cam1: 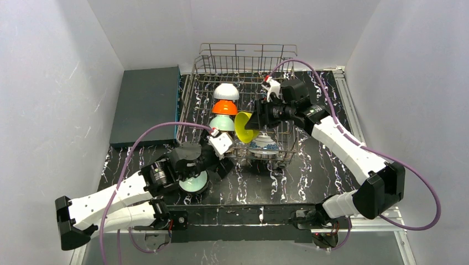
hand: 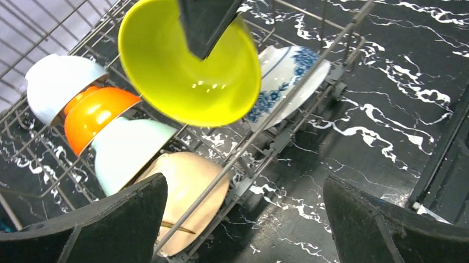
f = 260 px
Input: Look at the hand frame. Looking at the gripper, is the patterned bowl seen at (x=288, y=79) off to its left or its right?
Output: right
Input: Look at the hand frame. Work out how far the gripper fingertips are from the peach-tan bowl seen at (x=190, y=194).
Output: 0.112 m
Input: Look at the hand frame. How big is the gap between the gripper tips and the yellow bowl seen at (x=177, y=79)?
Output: 0.139 m
